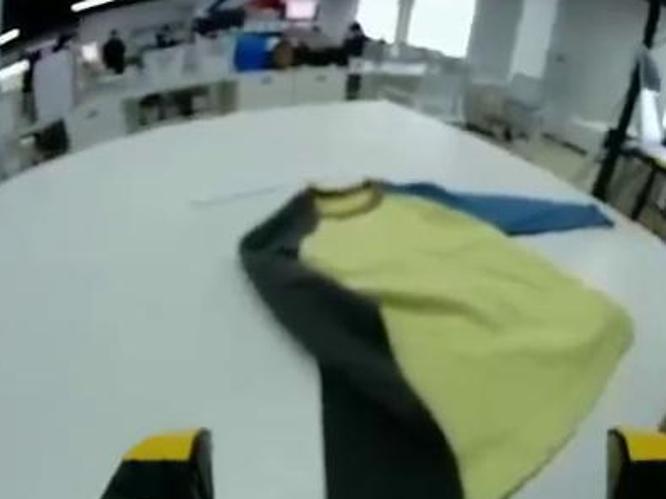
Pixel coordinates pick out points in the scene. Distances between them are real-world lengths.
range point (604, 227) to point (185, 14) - 686.2 cm.
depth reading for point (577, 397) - 23.3 cm.
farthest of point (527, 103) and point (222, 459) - Point (527, 103).
